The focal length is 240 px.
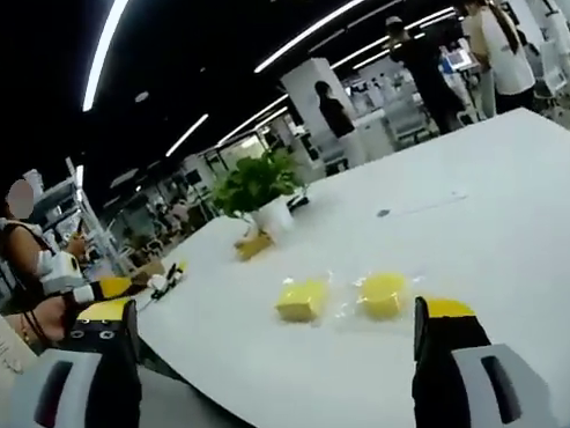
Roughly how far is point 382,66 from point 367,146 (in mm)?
4019

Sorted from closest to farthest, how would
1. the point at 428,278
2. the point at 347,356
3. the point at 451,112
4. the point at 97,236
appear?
the point at 347,356, the point at 428,278, the point at 97,236, the point at 451,112

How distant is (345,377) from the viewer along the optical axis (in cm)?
28.5

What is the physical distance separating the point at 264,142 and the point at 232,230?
481.0 cm

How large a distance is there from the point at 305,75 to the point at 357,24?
6.351 feet

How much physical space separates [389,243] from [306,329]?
0.267 m

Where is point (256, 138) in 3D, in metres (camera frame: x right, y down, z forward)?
(-0.729, -1.917, 5.948)

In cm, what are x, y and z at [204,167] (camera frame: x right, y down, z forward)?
(-212.8, -121.7, 609.0)

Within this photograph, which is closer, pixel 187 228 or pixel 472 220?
pixel 472 220

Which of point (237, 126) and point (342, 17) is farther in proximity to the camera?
point (237, 126)

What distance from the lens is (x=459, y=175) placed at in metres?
0.577

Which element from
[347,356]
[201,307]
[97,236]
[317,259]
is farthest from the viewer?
[97,236]

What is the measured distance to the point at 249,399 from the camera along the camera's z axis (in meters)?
0.313

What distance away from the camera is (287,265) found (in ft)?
2.284

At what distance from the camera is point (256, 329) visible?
1.614 ft

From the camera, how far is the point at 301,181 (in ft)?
3.280

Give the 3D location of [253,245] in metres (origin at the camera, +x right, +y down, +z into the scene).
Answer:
(-0.114, 0.118, 0.892)

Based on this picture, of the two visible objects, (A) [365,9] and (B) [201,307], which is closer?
(B) [201,307]

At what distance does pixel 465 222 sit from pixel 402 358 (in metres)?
0.319

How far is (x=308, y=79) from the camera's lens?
5.516m

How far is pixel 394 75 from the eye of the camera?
5.264 meters

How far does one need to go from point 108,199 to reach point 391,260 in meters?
6.855

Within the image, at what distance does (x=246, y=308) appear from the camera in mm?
590
